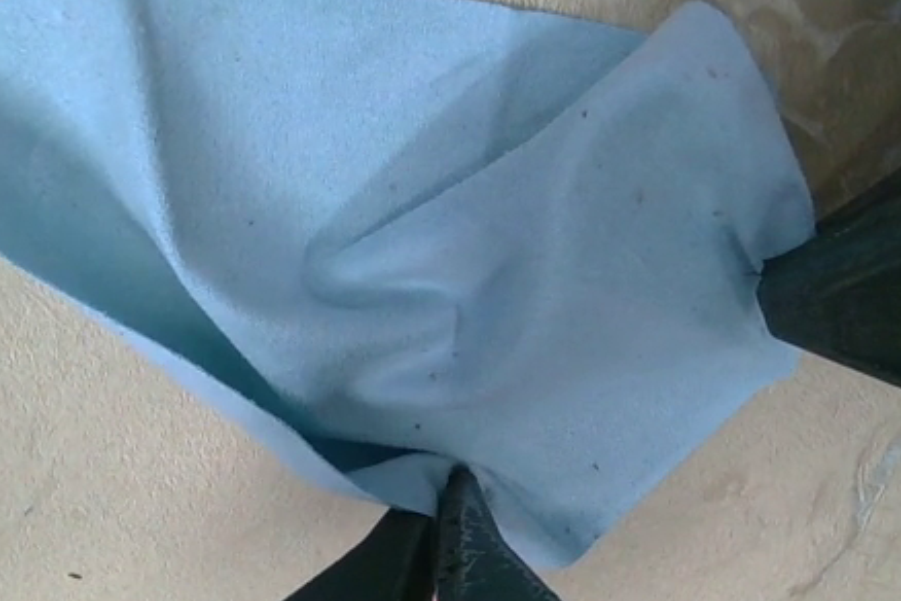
Depth of the light-blue cloth @ <498, 270> from the viewer, in cm?
11.6 centimeters
What's the lateral misalignment of the light-blue cloth @ <498, 270> relative to the jaws, in cm?
right by 1.0 centimeters
